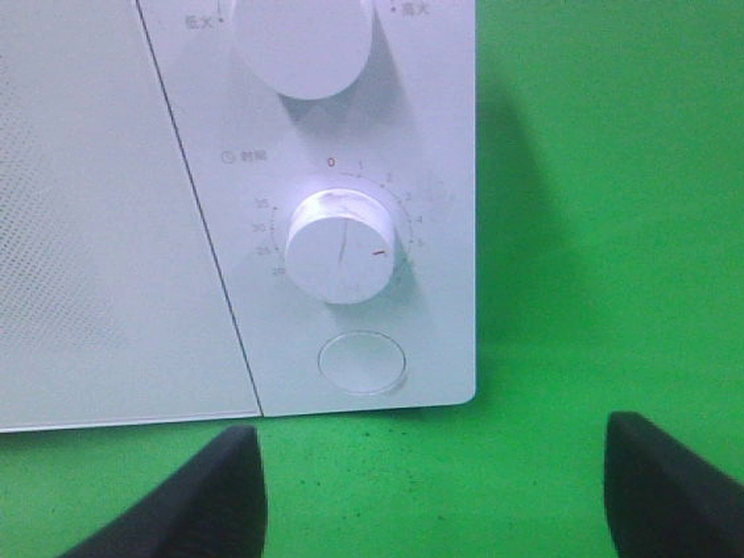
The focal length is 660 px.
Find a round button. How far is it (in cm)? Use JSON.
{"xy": [362, 362], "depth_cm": 27.4}
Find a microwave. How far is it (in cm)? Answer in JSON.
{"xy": [239, 177], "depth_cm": 21.8}
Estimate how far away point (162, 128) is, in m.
0.207
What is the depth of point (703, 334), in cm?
36.8
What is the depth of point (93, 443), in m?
0.287
